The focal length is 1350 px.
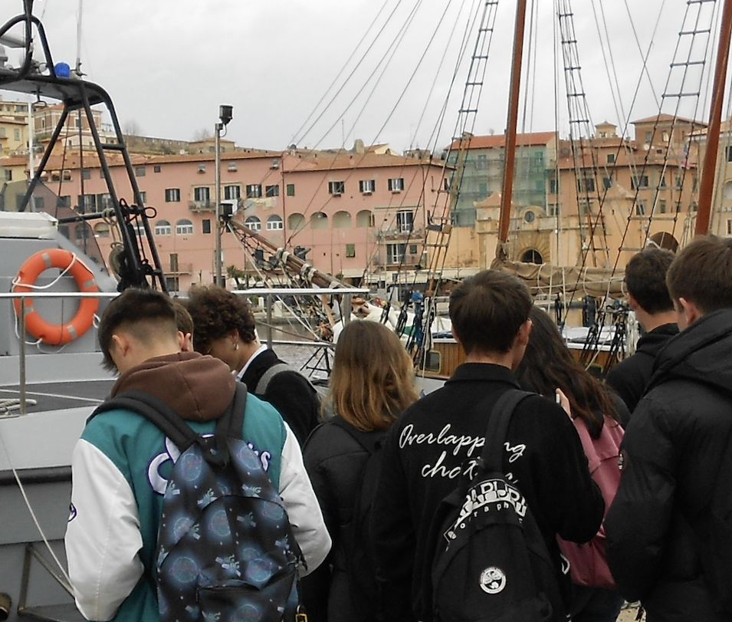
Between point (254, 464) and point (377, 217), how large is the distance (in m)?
69.6

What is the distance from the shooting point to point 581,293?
2938cm

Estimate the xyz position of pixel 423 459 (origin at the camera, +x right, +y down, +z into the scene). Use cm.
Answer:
(14, 36, 328)

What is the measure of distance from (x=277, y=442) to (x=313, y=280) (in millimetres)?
18731

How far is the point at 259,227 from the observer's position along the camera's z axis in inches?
2854

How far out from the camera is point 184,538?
2945 millimetres

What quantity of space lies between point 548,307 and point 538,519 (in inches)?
1165

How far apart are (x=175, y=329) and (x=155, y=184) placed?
75707 mm

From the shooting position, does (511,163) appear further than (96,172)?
Yes

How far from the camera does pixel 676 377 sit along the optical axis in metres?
3.26

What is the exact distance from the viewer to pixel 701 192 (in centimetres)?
2540

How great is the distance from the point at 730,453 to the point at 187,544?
1.25m

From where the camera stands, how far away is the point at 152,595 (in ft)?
9.78

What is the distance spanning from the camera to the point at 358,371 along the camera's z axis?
383cm

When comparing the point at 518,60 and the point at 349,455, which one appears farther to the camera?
the point at 518,60

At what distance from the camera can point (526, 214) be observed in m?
62.1

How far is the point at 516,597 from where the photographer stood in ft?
10.2

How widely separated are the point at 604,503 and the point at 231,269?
1332 inches

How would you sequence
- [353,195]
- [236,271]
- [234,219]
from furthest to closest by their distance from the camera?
[353,195] > [236,271] > [234,219]

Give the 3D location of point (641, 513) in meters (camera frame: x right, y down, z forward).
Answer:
(0.62, 0.46, 3.14)

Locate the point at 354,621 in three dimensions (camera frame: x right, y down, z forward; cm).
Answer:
(-3, 85, 369)

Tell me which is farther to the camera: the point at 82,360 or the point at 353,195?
the point at 353,195

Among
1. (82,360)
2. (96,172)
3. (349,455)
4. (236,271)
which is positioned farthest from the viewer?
(236,271)
